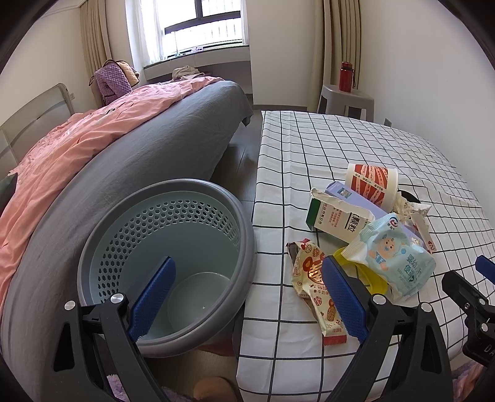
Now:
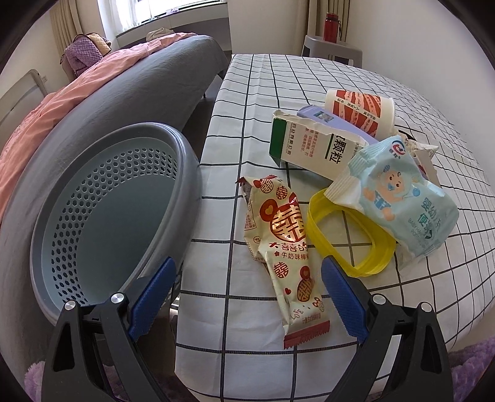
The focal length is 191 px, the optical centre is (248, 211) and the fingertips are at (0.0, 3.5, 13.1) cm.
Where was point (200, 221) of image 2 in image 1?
[257, 270]
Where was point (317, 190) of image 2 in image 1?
[337, 248]
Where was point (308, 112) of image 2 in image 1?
[333, 189]
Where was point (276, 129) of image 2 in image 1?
[313, 206]
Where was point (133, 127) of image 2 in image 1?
[184, 181]
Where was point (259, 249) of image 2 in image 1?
[303, 288]
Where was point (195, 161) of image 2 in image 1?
[251, 224]
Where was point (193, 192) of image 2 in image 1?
[254, 249]
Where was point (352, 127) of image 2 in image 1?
[364, 201]
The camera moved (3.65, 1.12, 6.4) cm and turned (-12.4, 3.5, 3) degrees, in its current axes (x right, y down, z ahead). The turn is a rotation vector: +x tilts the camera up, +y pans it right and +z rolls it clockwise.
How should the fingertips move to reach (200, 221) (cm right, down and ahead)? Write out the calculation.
Match in image 1: (257, 270)
Lens distortion: small
With the camera's turn undone = (257, 270) rotated by (12.4, -3.5, -3) degrees = (247, 227)
Shift in x = 247 - 200 = 47 px
Pixels from centre = 247 - 248 = -1 px
Depth = (focal length * move right - pixels from centre * move ahead) / shift = (191 * 3.65 - (-1) * 6.4) / 47 = (697.15 - (-6.4)) / 47 = 703.55 / 47 = 15.0 cm
Right of the camera: about -3.9 cm
Down from the camera: about 0.9 cm
Offset = (right, down, depth) - fingertips = (-3.9, 0.9, 15.0) - (0.0, 3.5, 13.1) = (-3.9, -2.6, 1.9) cm
Is that point where the fingertips would close? no
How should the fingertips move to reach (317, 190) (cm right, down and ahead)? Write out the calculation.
Match in image 1: (337, 248)
Lens distortion: too large to triangulate
Depth by eye: about 16.1 cm
Right of the camera: about 6.1 cm
Down from the camera: about -1.8 cm
Offset = (right, down, depth) - fingertips = (6.1, -1.8, 16.1) - (0.0, 3.5, 13.1) = (6.1, -5.3, 3.0) cm
Is that point where the fingertips would close? no
